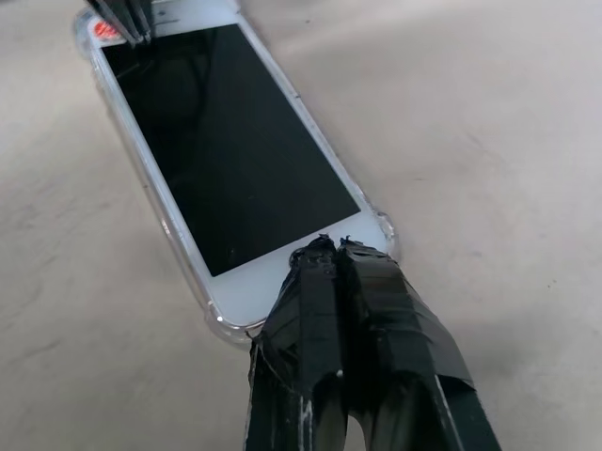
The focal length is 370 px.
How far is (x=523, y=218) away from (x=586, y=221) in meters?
0.024

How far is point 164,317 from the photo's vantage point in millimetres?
101

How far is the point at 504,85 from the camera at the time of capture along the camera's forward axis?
6.08 inches

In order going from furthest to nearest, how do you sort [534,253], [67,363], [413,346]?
1. [534,253]
2. [67,363]
3. [413,346]

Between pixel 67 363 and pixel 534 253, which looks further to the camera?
pixel 534 253

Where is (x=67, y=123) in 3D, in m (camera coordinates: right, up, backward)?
(-0.077, 0.034, -0.124)

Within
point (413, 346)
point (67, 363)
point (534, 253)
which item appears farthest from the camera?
point (534, 253)

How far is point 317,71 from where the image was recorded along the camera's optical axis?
0.147 meters

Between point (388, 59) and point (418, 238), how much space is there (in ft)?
0.262

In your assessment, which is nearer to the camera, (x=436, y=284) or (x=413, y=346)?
(x=413, y=346)

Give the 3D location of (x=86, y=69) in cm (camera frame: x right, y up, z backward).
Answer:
(-7.5, 5.6, -13.2)

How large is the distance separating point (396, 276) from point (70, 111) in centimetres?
12.1

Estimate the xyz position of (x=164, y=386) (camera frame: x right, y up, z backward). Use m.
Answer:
(-0.034, -0.042, -0.095)

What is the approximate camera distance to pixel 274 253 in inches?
4.01

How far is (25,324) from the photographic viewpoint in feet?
0.321

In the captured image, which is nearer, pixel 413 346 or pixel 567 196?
pixel 413 346

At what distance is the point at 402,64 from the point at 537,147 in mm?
63

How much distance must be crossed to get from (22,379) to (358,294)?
8.8cm

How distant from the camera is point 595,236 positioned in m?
0.129

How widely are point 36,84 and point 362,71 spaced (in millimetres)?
120

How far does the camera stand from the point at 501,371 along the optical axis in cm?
10.6

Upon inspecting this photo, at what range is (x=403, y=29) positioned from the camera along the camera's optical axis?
16.1 cm

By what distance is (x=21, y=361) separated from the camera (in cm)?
9.4
